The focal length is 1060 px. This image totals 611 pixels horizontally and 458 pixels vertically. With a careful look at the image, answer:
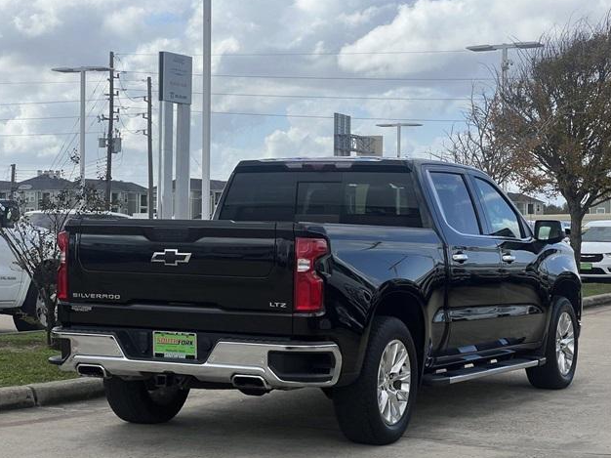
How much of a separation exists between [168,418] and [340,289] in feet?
7.08

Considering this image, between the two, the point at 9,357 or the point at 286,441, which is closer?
the point at 286,441

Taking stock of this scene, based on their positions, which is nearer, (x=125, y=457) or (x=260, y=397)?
(x=125, y=457)

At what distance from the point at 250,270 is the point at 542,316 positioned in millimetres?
3715

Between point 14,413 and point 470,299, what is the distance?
11.7 ft

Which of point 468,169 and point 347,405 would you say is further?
point 468,169

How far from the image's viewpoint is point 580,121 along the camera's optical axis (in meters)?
22.7

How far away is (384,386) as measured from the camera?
6844 millimetres

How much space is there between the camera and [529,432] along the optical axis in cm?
749

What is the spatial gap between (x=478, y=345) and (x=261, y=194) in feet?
6.82

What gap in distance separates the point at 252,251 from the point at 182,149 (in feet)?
29.7

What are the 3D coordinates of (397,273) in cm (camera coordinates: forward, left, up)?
(697, -61, -30)

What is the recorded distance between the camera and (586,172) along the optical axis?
22644 mm

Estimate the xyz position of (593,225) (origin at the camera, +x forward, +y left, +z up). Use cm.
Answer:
(2839, -774, 10)

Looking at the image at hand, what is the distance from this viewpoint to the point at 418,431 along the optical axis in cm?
749

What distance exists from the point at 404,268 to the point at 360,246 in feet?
1.69

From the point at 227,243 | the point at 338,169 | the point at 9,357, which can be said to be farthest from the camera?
the point at 9,357

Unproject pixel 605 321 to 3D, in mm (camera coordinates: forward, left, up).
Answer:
(16306, -4627, -1430)

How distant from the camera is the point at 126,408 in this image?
24.9ft

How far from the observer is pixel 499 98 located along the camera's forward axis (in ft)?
75.3

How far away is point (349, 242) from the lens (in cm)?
658

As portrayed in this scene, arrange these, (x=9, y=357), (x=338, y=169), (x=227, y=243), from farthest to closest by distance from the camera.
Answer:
1. (x=9, y=357)
2. (x=338, y=169)
3. (x=227, y=243)

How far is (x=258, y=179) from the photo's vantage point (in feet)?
27.7
